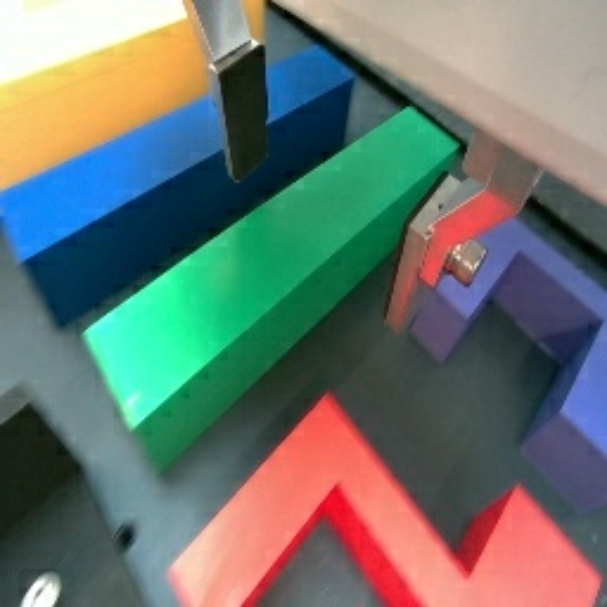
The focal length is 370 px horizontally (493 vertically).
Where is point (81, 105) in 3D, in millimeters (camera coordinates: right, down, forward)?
(-117, -81, 200)

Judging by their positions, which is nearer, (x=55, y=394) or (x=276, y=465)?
(x=276, y=465)

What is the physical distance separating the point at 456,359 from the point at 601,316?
64 millimetres

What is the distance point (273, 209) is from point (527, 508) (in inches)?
5.17

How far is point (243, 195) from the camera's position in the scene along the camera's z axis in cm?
21.7

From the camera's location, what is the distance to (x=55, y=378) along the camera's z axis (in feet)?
0.53

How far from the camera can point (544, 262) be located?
18.2 cm

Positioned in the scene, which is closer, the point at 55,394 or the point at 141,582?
the point at 141,582

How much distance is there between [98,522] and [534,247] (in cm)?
21.5

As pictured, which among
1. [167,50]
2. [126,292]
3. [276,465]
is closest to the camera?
[276,465]

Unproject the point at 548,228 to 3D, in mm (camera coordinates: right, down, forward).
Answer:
(165, -37, 240)

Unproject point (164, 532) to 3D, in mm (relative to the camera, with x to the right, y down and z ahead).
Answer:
(-50, 65, 138)

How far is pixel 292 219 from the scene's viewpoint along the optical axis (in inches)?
6.67

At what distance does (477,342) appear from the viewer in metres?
0.19

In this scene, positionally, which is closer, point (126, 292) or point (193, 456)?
point (193, 456)

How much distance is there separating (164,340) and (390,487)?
88mm

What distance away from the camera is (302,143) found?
23.1 cm

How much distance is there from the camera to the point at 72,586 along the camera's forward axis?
0.12 meters

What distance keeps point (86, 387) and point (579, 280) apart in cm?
23.4

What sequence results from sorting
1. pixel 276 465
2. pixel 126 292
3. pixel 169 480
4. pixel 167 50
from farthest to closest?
pixel 167 50 → pixel 126 292 → pixel 169 480 → pixel 276 465

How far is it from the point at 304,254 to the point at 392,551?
9.0 centimetres

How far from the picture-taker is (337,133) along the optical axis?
9.93 inches

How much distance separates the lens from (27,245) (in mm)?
149
